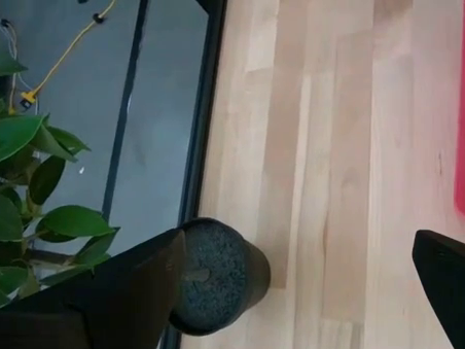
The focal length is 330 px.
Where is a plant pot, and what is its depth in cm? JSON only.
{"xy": [225, 283], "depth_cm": 34.6}
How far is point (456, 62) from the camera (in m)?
0.38
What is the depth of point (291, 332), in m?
0.39
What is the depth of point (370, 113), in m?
0.41
